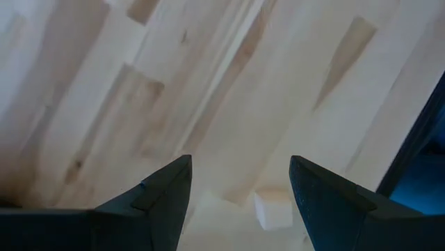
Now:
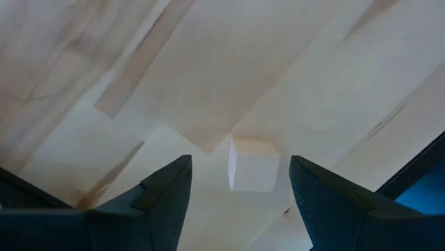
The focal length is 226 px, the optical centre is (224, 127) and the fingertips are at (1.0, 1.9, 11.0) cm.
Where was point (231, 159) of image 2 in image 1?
[258, 207]
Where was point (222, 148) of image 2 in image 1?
[250, 200]
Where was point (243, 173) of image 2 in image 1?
[271, 216]
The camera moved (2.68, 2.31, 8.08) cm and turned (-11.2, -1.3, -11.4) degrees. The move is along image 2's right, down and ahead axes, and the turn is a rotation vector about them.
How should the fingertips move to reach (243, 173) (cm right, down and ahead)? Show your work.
In image 1: (271, 216)
Lens distortion: small, but the parallax is too slight for a reliable depth
Estimated depth ≈ 14.3 cm
Right of the camera = (x − centre x) × depth ÷ focal length = (243 − 224) × 14.3 ÷ 226 = 1.2 cm
Down from the camera = (y − centre y) × depth ÷ focal length = (173 − 127) × 14.3 ÷ 226 = 2.9 cm
Offset = (right, down, depth) − fingertips = (1.2, 2.9, 14.3) − (1.0, 1.9, 11.0) = (0.2, 1.0, 3.3) cm
Would the fingertips close on that exact spot? no
